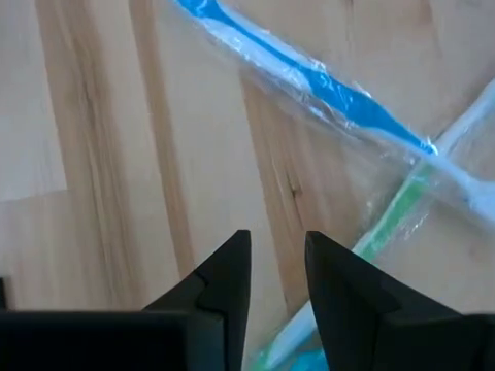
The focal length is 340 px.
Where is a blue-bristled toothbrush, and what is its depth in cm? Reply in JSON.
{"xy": [488, 199], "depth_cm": 14.4}
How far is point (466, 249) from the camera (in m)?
0.144
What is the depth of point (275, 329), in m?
0.146
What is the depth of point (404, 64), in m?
0.147
